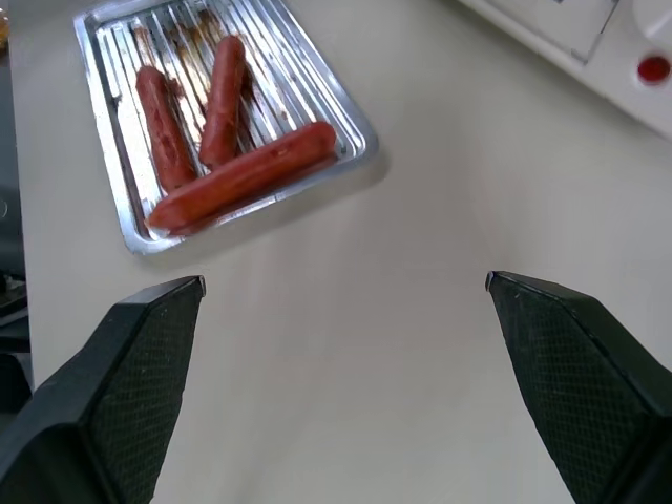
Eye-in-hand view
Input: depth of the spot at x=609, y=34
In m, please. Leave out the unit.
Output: 0.198
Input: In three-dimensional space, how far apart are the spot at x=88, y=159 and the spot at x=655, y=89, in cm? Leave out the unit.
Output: 30.2
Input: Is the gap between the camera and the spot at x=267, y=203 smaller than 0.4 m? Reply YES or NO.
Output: YES
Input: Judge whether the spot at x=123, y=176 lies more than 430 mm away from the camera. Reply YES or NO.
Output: NO
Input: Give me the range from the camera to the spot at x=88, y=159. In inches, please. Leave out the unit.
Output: 9.8
